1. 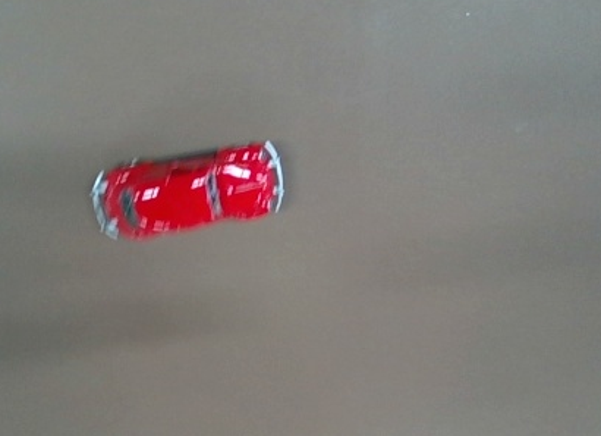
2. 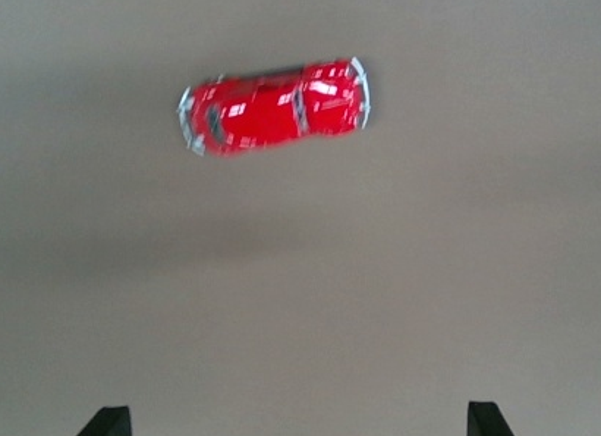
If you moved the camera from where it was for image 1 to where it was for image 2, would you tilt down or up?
Down.
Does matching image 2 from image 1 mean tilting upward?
No.
